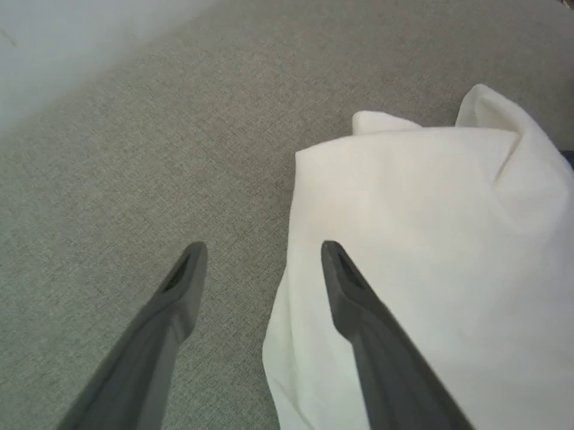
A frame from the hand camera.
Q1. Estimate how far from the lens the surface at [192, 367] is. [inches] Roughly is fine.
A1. 7 inches.

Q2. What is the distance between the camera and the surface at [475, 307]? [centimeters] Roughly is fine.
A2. 18 centimeters or so.

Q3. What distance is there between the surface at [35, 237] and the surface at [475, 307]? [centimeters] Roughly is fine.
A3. Roughly 28 centimeters.

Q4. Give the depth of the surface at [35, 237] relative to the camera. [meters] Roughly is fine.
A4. Around 0.19 meters.

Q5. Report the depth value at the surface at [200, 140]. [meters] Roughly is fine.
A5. That's 0.23 meters.

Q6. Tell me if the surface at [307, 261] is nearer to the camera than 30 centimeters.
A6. Yes

